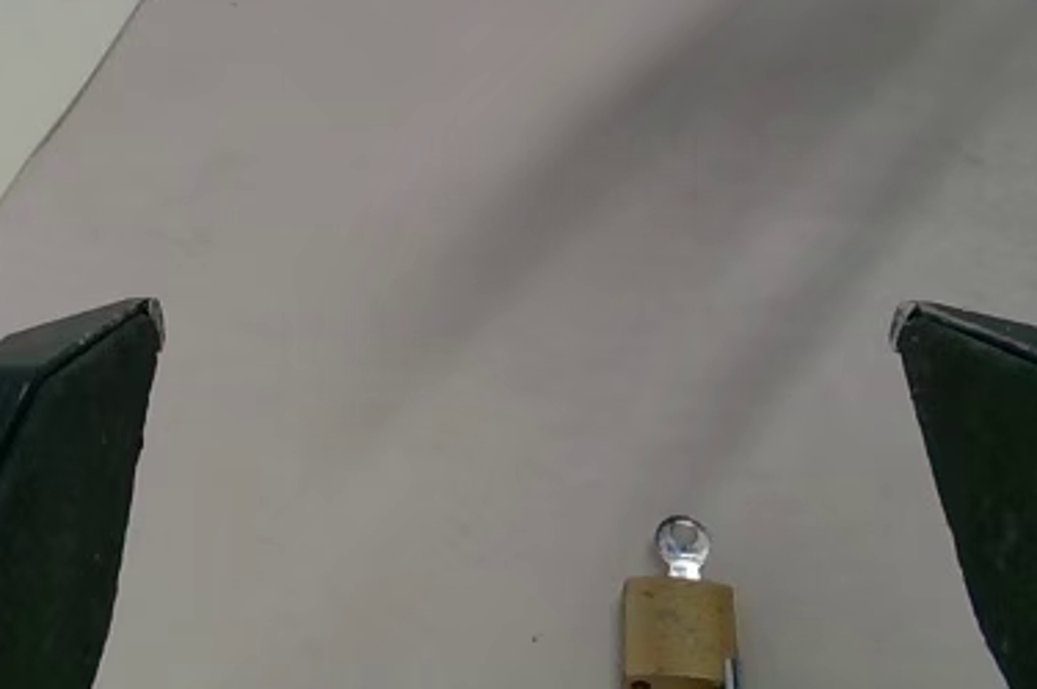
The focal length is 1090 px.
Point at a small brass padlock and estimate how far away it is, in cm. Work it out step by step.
Pixel: (682, 638)
Opposite edges: (625, 663), (738, 655)
Span in the image = sqrt((738 - 625)**2 + (663 - 655)**2) = 113 px
Real span ~ 2.3 cm
Distance = focal length * real span / span in the image = 1090 * 2.3 / 113 = 22.2 cm
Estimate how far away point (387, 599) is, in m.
0.24
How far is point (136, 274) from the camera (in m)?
0.34
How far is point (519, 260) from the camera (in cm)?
31.9
